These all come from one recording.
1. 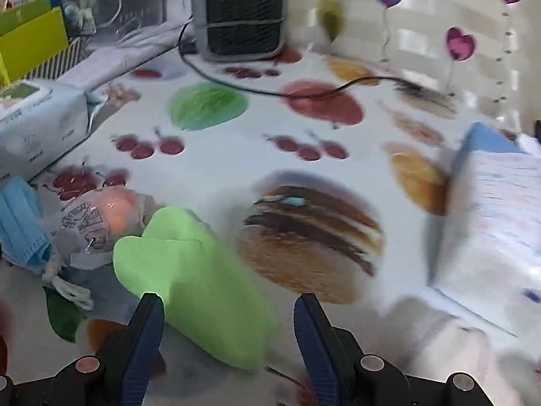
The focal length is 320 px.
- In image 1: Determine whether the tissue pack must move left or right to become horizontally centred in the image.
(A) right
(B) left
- B
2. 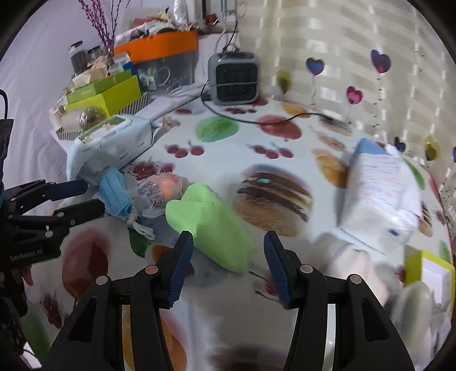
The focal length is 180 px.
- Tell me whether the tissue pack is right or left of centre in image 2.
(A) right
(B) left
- A
